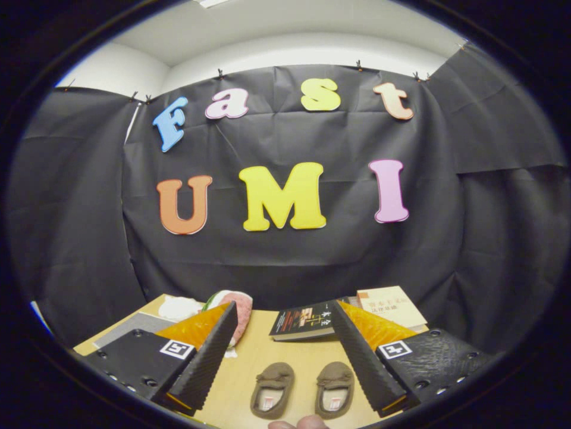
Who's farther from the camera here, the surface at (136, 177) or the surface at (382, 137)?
surface at (136, 177)
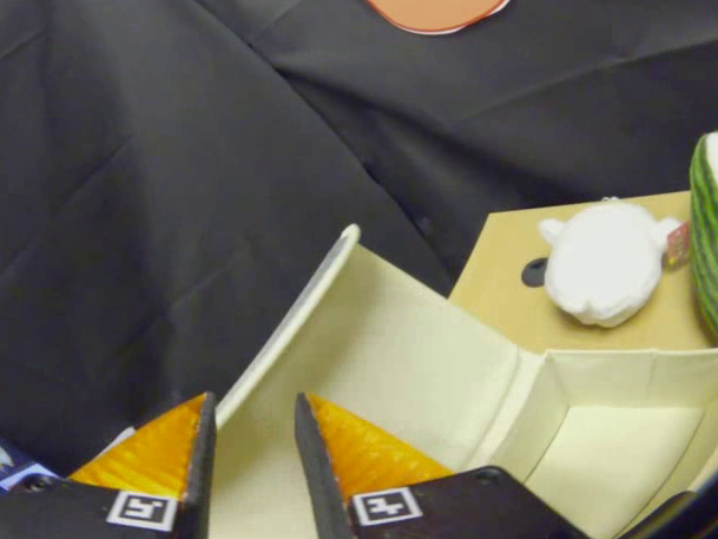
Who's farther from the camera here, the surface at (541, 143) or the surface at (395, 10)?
surface at (541, 143)
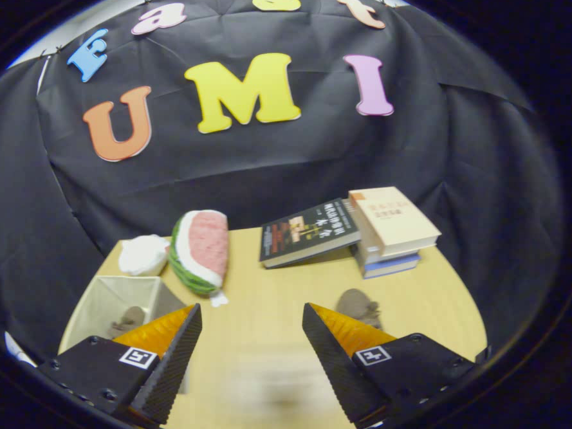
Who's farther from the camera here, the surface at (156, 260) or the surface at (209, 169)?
surface at (209, 169)
